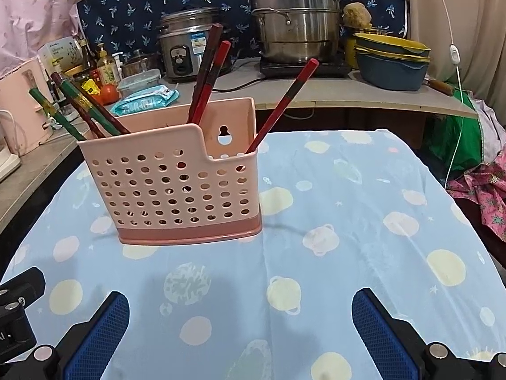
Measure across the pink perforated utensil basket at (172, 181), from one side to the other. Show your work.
Physical size ≈ 15.8 cm
Edge pixels: (164, 108), (180, 244)
Apparent size = √((180 - 164)² + (244 - 108)²) = 137 px
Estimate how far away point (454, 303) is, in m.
0.211
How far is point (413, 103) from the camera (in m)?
0.559
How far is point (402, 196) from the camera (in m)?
0.342
